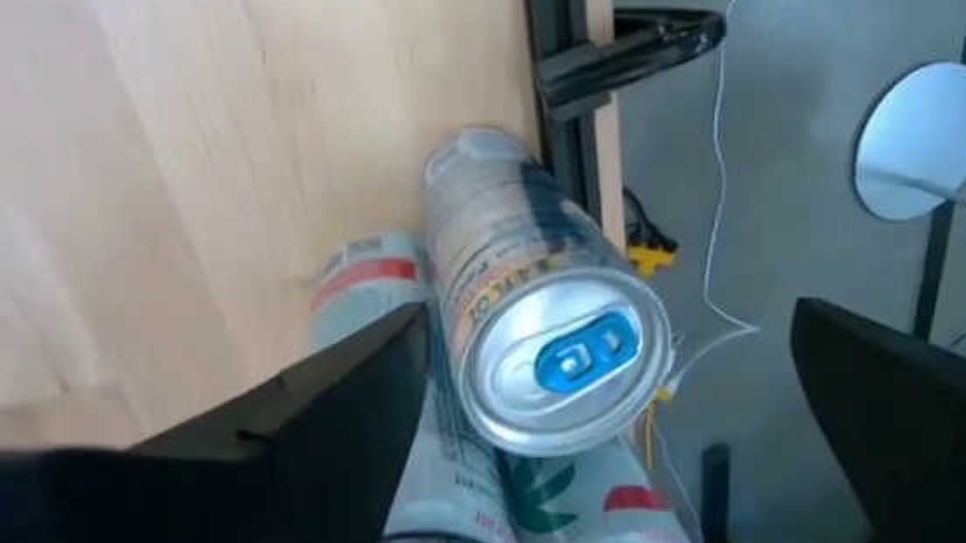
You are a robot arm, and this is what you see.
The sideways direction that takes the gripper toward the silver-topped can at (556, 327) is left.
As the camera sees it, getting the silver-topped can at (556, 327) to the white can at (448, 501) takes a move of 0.024m left, 0.037m down and 0.008m back.
